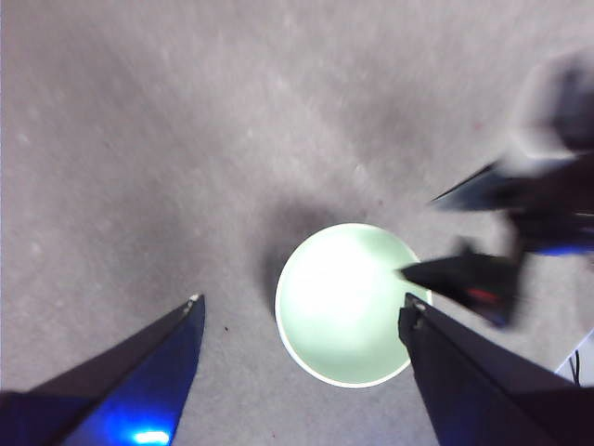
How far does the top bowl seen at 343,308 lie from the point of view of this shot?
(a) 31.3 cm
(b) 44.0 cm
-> b
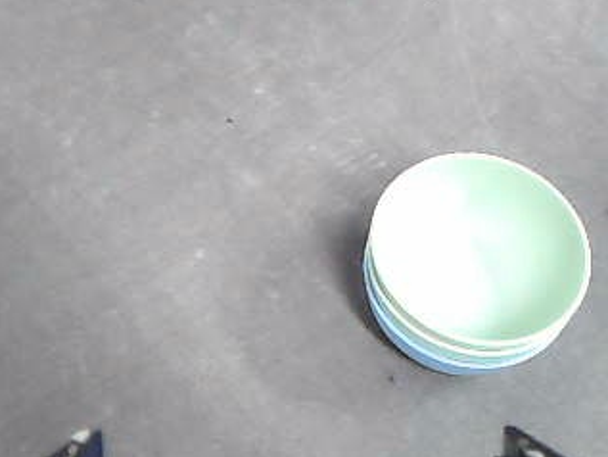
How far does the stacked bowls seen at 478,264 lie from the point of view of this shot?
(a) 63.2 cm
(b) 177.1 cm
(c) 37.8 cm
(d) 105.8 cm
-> a
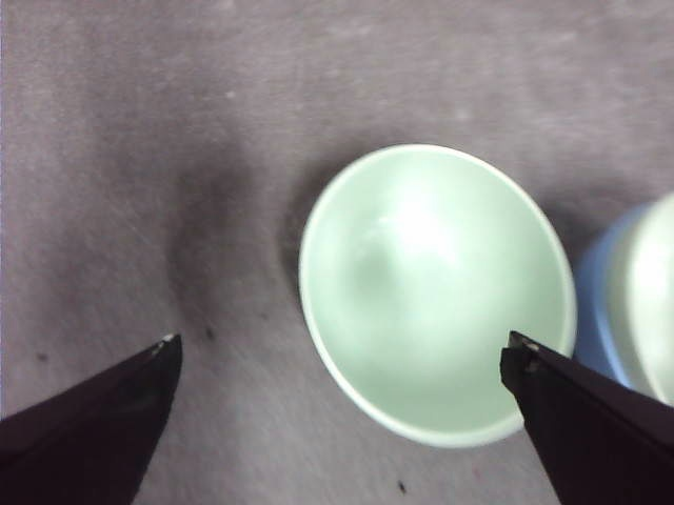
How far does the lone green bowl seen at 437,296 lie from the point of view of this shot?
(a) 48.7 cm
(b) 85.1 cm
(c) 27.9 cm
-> c
